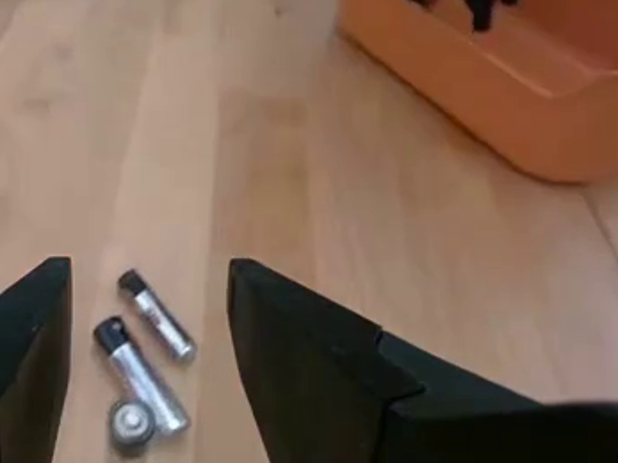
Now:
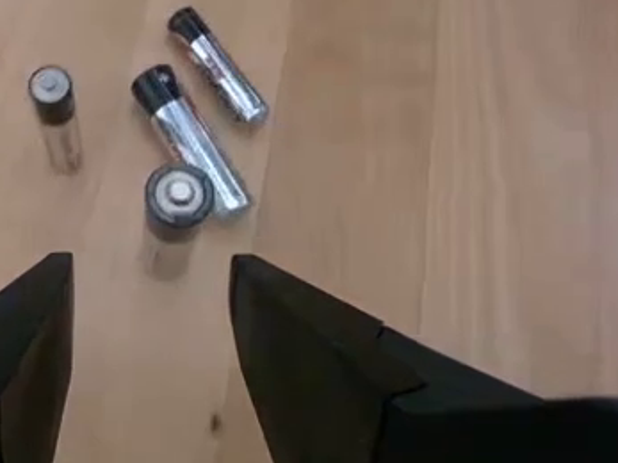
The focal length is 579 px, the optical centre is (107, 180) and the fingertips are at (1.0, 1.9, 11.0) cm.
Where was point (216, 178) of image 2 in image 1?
[160, 406]
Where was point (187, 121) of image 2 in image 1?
[136, 361]
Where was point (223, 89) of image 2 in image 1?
[162, 333]
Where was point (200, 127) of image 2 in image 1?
[146, 365]
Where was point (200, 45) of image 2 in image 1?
[143, 298]
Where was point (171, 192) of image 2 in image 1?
[126, 420]
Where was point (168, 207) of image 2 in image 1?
[124, 431]
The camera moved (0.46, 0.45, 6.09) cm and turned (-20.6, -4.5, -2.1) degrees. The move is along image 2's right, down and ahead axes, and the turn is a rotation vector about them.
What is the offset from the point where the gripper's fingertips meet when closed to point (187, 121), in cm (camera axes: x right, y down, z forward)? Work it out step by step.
Match in image 1: (136, 361)
Lens distortion: small
Without the rotation = (136, 361) rotated by (20.6, 4.5, 2.1) degrees = (177, 149)
Shift in y = 149 − 121 = 28 px
Pixels from centre = 149 − 180 = -31 px
Depth = (focal length × move down − pixels from centre × move ahead) ÷ shift = (579 × 0.45 − (-31) × 6.09) ÷ 28 = (260.55 − (-188.79)) ÷ 28 = 449.34 ÷ 28 = 16.0 cm
Right of the camera = (x − centre x) × depth ÷ focal length = (187 − 107) × 16.0 ÷ 579 = 2.2 cm
Down from the camera = (y − centre y) × depth ÷ focal length = (121 − 180) × 16.0 ÷ 579 = -1.6 cm
From the fingertips = (right, down, depth) − fingertips = (2.2, -1.6, 16.0) − (1.0, 1.9, 11.0) = (1.2, -3.5, 5.0) cm
Between the fingers? no
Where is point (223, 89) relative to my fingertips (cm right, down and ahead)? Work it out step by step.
Match in image 1: (162, 333)
Lens distortion: small
Without the rotation = (162, 333) rotated by (20.6, 4.5, 2.1) degrees = (205, 124)
Shift in y = 124 − 89 = 35 px
Pixels from centre = 124 − 180 = -56 px
Depth = (focal length × move down − pixels from centre × move ahead) ÷ shift = (579 × 0.45 − (-56) × 6.09) ÷ 35 = (260.55 − (-341.04)) ÷ 35 = 601.59 ÷ 35 = 17.2 cm
Right of the camera = (x − centre x) × depth ÷ focal length = (223 − 107) × 17.2 ÷ 579 = 3.4 cm
Down from the camera = (y − centre y) × depth ÷ focal length = (89 − 180) × 17.2 ÷ 579 = -2.7 cm
From the fingertips = (right, down, depth) − fingertips = (3.4, -2.7, 17.2) − (1.0, 1.9, 11.0) = (2.4, -4.6, 6.2) cm
Between the fingers? no
